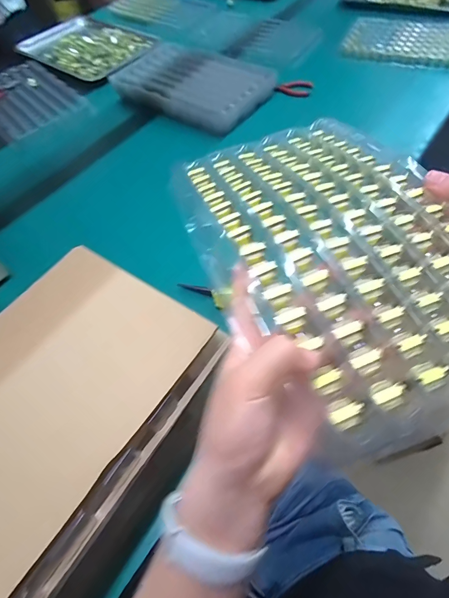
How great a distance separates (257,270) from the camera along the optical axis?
0.254 metres

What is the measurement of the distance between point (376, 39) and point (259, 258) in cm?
94.9

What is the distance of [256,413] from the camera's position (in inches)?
7.46

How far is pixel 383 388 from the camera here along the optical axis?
0.212 metres

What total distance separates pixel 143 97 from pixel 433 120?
63.8cm

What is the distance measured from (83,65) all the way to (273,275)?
38.52 inches

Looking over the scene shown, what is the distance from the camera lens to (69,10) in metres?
2.073

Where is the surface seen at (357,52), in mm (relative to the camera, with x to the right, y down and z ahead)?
(335, -624, 856)

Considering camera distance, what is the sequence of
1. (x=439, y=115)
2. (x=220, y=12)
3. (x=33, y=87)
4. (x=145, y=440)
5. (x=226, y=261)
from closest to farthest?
(x=226, y=261), (x=145, y=440), (x=439, y=115), (x=33, y=87), (x=220, y=12)

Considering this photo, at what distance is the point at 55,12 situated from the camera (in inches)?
81.84

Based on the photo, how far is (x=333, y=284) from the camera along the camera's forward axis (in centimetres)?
24.5

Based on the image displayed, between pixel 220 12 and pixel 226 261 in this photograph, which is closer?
pixel 226 261

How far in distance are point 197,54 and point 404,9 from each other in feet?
1.984

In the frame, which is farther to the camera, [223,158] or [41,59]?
[41,59]

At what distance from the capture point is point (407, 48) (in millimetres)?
836

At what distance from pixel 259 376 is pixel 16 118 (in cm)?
92.7

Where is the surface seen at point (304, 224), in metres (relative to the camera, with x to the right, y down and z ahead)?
(0.066, -0.062, 0.278)

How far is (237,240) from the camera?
27.9 centimetres

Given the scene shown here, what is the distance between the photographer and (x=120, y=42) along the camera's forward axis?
0.959m

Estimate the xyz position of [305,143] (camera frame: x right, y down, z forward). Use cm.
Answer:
(9.1, -17.3, 37.7)

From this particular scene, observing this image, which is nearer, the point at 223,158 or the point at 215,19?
the point at 223,158

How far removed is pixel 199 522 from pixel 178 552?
21mm

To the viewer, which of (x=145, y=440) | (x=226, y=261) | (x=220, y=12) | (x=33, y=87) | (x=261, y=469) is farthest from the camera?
(x=220, y=12)
